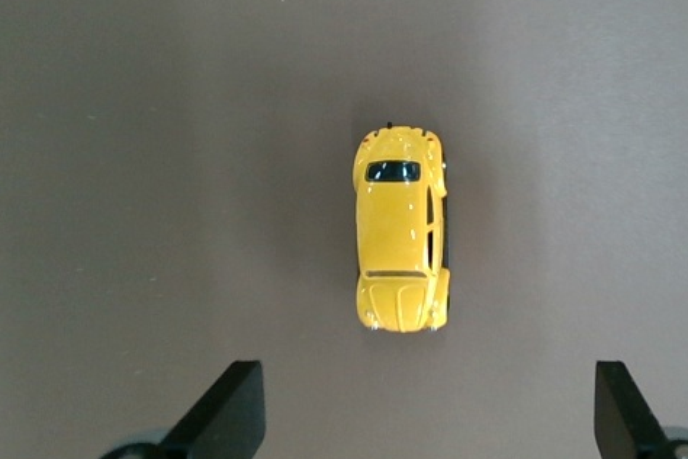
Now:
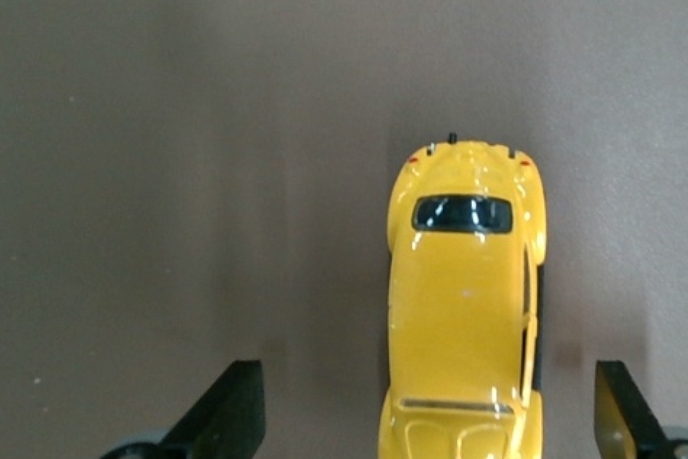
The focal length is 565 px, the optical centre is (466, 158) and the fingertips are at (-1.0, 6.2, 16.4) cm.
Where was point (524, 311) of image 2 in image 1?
[429, 222]
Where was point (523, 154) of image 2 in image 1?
[431, 133]
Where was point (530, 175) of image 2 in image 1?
[433, 146]
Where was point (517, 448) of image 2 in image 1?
[432, 297]
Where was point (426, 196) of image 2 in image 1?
[373, 162]
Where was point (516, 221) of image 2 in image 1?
[423, 174]
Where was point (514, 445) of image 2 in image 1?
[429, 295]
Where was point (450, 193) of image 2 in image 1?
[387, 160]
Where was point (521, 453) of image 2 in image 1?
[435, 301]
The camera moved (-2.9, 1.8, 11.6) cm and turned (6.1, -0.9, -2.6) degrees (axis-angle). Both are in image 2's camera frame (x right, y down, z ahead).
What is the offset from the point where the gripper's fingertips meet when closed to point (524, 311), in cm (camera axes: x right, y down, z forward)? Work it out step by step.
In image 1: (429, 222)
Lens distortion: small
With the camera's turn undone = (429, 222) rotated by (-6.1, 0.9, 2.6) degrees = (433, 282)
Disparity in x = 433 - 524 = -91 px
Pixels from centre = 433 - 466 = -33 px
Depth = (focal length × move right - pixels from centre × move ahead) / disparity = (565 × (-2.9) - (-33) × 11.6) / (-91) = (-1638.5 - (-382.8)) / (-91) = -1255.7 / (-91) = 13.8 cm
Right of the camera = (x - centre x) × depth / focal length = (524 - 466) × 13.8 / 565 = 1.4 cm
Down from the camera = (y - centre y) × depth / focal length = (311 - 158) × 13.8 / 565 = 3.7 cm
From the fingertips = (right, down, depth) - fingertips = (1.4, 3.7, 13.8) - (-1.0, 6.2, 16.4) = (2.4, -2.5, -2.6) cm
Between the fingers? no
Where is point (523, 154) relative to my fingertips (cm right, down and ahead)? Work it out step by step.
In image 1: (431, 133)
Lens distortion: small
With the camera's turn undone = (431, 133) rotated by (-6.1, 0.9, 2.6) degrees = (440, 192)
Disparity in x = 440 - 523 = -83 px
Pixels from centre = 440 - 466 = -26 px
Depth = (focal length × move right - pixels from centre × move ahead) / disparity = (565 × (-2.9) - (-26) × 11.6) / (-83) = (-1638.5 - (-301.6)) / (-83) = -1336.9 / (-83) = 16.1 cm
Right of the camera = (x - centre x) × depth / focal length = (523 - 466) × 16.1 / 565 = 1.6 cm
Down from the camera = (y - centre y) × depth / focal length = (154 - 158) × 16.1 / 565 = -0.1 cm
From the fingertips = (right, down, depth) - fingertips = (1.6, -0.1, 16.1) - (-1.0, 6.2, 16.4) = (2.6, -6.3, -0.3) cm
Between the fingers? no
